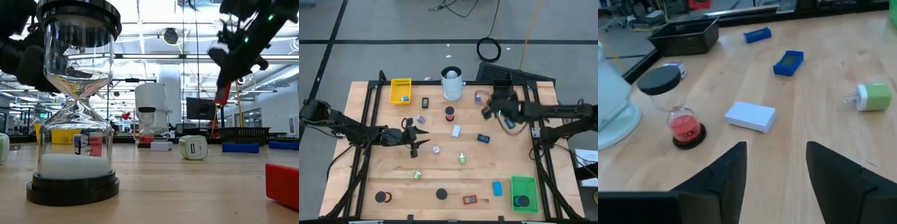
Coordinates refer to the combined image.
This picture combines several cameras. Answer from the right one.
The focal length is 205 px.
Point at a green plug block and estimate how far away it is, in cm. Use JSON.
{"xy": [875, 96], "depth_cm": 24.0}
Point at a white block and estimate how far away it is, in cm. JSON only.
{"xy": [750, 117], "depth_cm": 26.5}
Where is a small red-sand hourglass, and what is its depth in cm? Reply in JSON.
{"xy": [682, 120], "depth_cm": 25.1}
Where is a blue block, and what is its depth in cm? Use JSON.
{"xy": [788, 62], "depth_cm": 36.0}
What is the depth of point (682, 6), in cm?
371.2
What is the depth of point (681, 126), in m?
0.252
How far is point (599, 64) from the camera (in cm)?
26.5
